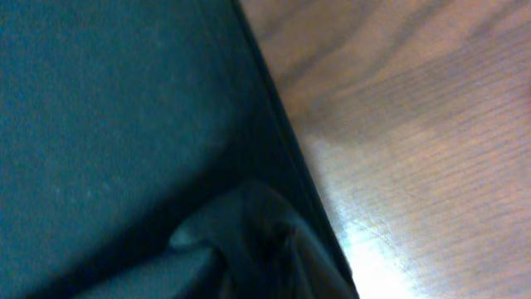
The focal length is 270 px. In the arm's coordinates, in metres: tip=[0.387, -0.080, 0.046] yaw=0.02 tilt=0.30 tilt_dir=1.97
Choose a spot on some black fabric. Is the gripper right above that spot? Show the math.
Black fabric: at (141, 127)
Where the gripper would land: (274, 198)
Gap right in the picture: about -0.074 m
Gap up in the picture: about 0.037 m
Picture right, in the arm's axes = (cos(yaw), sin(yaw)) = (cos(0.02), sin(0.02)) = (1.000, 0.020)
Picture up, in the arm's axes = (-sin(yaw), cos(yaw)) = (-0.020, 1.000)
Move = gap right * picture right + gap up * picture up = -0.074 * (1.000, 0.020) + 0.037 * (-0.020, 1.000) = (-0.075, 0.036) m
New position = tip + move = (0.387, -0.080) + (-0.075, 0.036) = (0.312, -0.044) m
Length of the move = sqrt((-0.075)^2 + 0.036^2) = 0.083 m
Lined up (within 0.02 m)? 0.083 >= 0.02, so no
